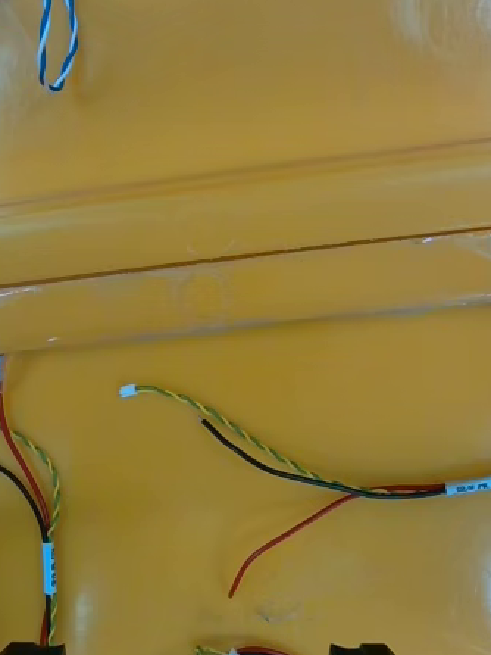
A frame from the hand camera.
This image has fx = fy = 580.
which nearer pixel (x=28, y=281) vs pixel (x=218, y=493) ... Pixel (x=28, y=281).
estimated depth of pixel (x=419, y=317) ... 20.0 centimeters.
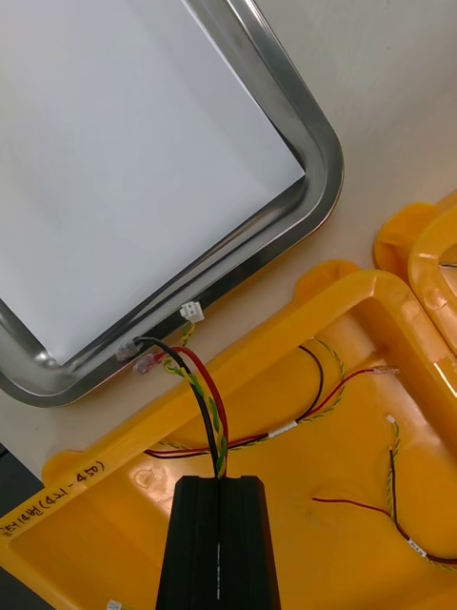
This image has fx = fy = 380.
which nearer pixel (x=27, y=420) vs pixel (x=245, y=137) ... Pixel (x=245, y=137).
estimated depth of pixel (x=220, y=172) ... 23.0 centimeters.
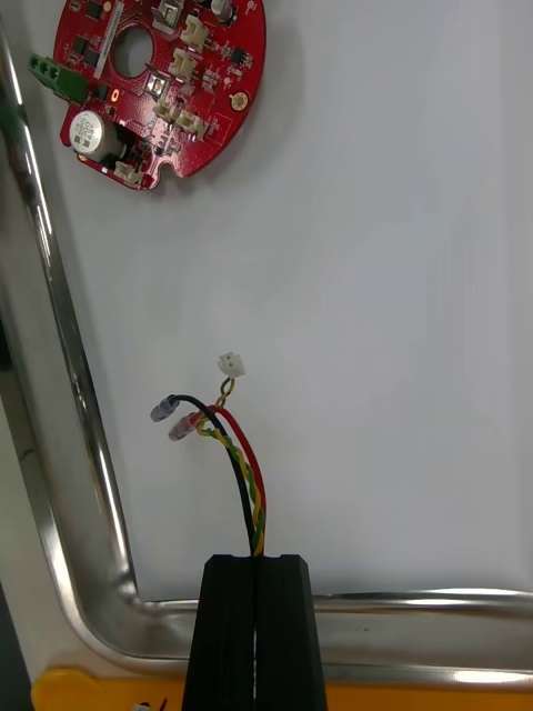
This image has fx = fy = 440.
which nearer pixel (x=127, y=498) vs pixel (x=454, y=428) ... Pixel (x=454, y=428).
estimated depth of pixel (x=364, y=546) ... 20.3 centimeters.
